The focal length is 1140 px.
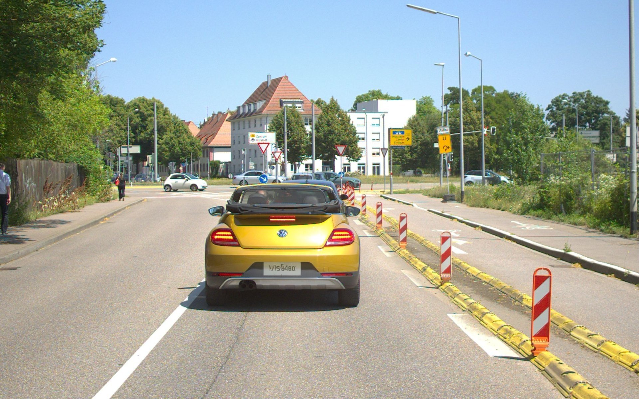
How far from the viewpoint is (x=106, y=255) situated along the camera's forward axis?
22717mm

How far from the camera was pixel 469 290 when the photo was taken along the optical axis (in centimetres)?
1578

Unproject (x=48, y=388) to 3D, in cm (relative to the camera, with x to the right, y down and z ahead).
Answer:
(-202, 144, 858)

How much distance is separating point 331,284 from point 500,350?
2386mm

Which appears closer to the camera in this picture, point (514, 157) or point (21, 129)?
point (21, 129)

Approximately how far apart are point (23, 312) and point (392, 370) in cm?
588

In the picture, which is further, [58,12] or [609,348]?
[58,12]

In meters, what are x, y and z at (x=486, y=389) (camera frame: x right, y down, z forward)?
(1.26, 1.44, 8.52)

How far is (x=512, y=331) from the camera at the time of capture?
1077 centimetres

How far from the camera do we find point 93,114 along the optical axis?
3132 centimetres

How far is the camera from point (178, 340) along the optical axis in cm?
1087

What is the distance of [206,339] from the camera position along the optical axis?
10964 mm

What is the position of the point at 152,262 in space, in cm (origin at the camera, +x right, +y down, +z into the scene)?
(-301, 122, 2079)

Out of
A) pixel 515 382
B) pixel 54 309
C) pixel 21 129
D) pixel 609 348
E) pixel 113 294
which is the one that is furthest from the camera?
pixel 21 129

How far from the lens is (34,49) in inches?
921

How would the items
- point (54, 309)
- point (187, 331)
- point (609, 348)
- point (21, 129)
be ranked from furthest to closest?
point (21, 129), point (54, 309), point (187, 331), point (609, 348)

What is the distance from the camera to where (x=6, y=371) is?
30.3 feet

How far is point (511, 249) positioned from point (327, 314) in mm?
11768

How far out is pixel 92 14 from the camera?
2337 cm

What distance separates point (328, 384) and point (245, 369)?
0.92 m

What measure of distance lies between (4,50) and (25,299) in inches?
525

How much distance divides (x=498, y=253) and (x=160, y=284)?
881 cm

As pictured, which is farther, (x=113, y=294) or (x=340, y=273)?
(x=113, y=294)
